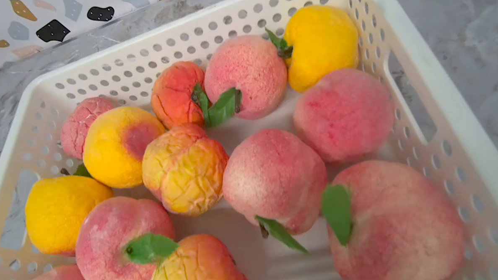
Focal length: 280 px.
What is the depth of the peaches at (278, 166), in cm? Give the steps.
Real size ≈ 5.7 cm
Edges: (266, 218), (287, 131)
Apparent size = √((287 - 266)² + (218 - 131)²) = 89 px
Distance = focal length · real size / apparent size = 280 · 5.7 / 89 = 17.9 cm
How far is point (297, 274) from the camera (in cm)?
21.1
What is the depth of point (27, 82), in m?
0.463
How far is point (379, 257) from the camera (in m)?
0.147
